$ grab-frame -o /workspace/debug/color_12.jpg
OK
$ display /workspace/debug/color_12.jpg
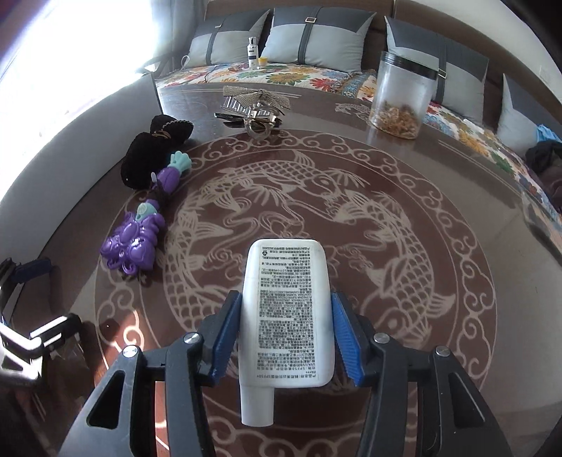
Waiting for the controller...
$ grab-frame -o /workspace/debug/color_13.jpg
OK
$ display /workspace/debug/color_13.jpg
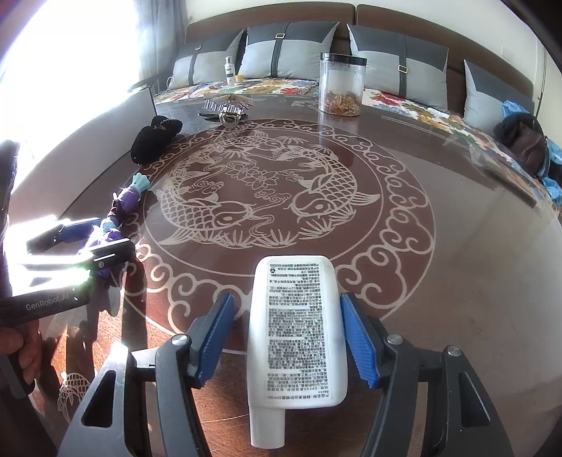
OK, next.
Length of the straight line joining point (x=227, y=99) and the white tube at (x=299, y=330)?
33.7 centimetres
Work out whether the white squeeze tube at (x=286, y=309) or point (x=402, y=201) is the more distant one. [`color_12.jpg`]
point (x=402, y=201)
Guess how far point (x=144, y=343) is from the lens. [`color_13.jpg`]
10.8 centimetres
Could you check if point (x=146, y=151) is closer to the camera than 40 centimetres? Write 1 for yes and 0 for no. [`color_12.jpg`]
1
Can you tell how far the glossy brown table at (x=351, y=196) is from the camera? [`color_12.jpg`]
17.7 centimetres
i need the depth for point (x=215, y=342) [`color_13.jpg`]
8.2 centimetres
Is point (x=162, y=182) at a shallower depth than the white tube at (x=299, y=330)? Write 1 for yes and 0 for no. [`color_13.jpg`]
0
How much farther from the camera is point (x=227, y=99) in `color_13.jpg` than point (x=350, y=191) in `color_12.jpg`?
9.9 centimetres
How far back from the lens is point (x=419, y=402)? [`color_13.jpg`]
8.0 centimetres
